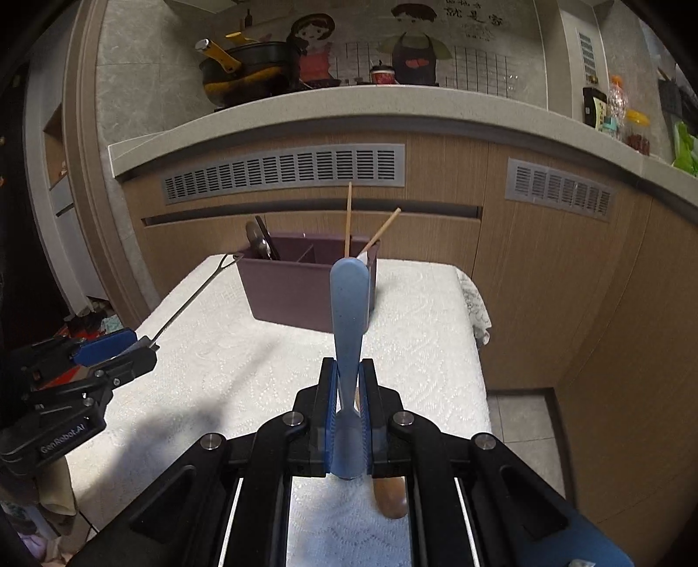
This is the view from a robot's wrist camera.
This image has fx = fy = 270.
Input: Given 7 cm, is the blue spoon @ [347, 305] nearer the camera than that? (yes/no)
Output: No
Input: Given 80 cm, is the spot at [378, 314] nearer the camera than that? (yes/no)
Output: Yes
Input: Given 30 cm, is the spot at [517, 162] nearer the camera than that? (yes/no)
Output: No
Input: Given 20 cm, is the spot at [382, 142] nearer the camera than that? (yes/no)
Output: No
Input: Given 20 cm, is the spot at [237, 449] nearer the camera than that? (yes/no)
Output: Yes
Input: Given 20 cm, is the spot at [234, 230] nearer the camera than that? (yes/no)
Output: No
